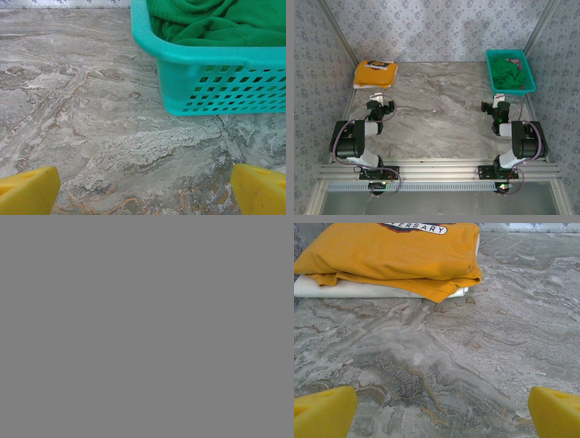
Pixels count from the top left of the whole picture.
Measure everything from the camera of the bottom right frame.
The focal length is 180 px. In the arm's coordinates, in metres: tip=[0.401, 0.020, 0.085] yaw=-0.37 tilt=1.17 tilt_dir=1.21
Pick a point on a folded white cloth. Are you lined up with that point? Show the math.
Folded white cloth: pixel (347, 289)
Where the gripper would land if lowered vertically: (443, 427)
Gap right in the image ≈ -0.130 m
Gap up in the image ≈ 0.165 m
Image right, in the arm's axes = (cos(yaw), sin(yaw)) = (cos(-0.37), sin(-0.37)) = (0.932, -0.362)
Image up, in the arm's axes = (-sin(yaw), cos(yaw)) = (0.362, 0.932)
Move = gap right × image right + gap up × image up = -0.130 × (0.932, -0.362) + 0.165 × (0.362, 0.932) = (-0.061, 0.201) m
Target = tip + move = (0.401, 0.020) + (-0.061, 0.201) = (0.340, 0.221) m
Length of the move = √((-0.061)² + 0.201²) = 0.210 m
Lined up (within 0.02 m)? 0.210 ≥ 0.02, so no
